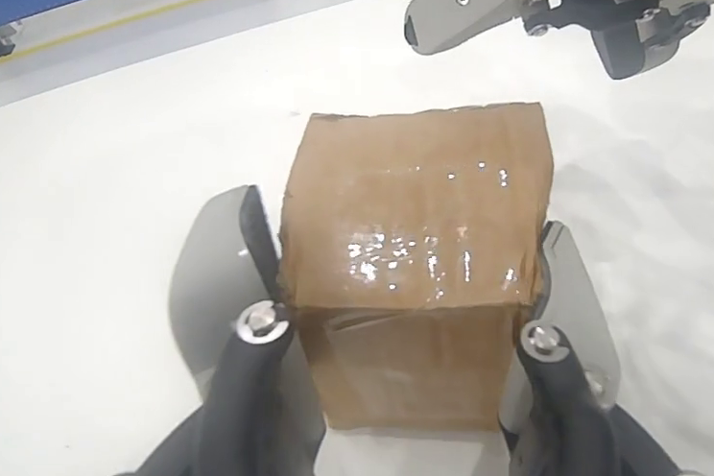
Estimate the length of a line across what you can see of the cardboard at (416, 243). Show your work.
True size ≈ 10.0 cm
Endpoints: (416, 114), (416, 428)
Apparent size = 428 - 114 = 314 px
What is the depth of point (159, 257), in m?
0.242
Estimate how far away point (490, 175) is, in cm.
12.4
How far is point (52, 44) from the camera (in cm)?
238.0
